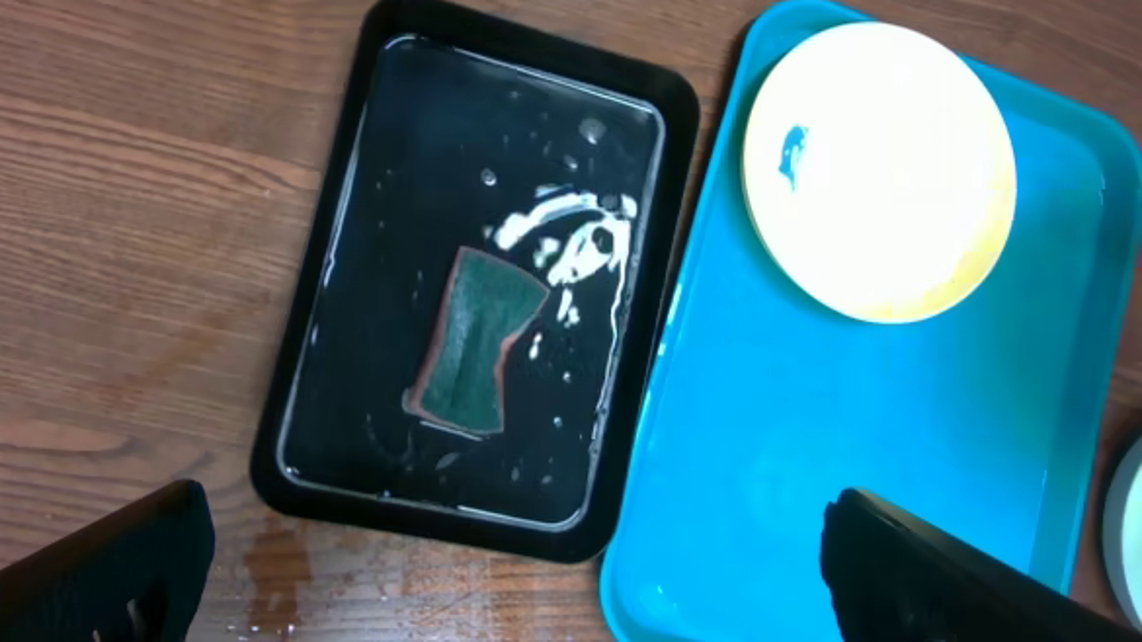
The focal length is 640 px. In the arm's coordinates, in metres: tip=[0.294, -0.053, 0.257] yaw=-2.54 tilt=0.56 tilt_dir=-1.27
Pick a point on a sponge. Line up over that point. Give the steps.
Sponge: at (475, 338)
Spot straight below the gripper: (430, 387)
Error right in the image ≈ 0.024 m
Error up in the image ≈ 0.027 m
Image right, in the arm's axes = (cos(yaw), sin(yaw)) = (cos(-2.54), sin(-2.54)) = (-0.824, -0.566)
Image up, in the arm's axes = (-sin(yaw), cos(yaw)) = (0.566, -0.824)
Move = error right · image right + error up · image up = 0.024 · (-0.824, -0.566) + 0.027 · (0.566, -0.824) = (-0.004, -0.036) m
Goal = tip + move = (0.294, -0.053) + (-0.004, -0.036) = (0.290, -0.089) m
Length of the move = √((-0.004)² + (-0.036)²) = 0.036 m
Already lined up (within 0.02 m)? 0.036 ≥ 0.02, so no
